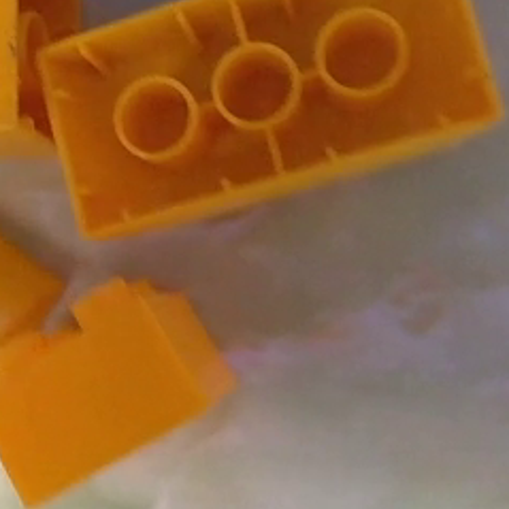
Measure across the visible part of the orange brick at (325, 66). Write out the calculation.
Actual size ≈ 6.3 cm
Opposite edges: (61, 155), (473, 17)
Size in pixels = √((473 − 61)² + (155 − 17)²) = 434 px
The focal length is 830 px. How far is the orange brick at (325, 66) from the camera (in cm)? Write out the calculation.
Depth = focal length × actual size / size in pixels = 830 × 6.3 / 434 = 12.0 cm
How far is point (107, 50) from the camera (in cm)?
13.1
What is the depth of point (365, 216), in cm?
14.2
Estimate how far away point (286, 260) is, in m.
0.14
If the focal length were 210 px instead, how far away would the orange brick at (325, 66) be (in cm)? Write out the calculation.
Depth = focal length × actual size / size in pixels = 210 × 6.3 / 434 = 3.0 cm
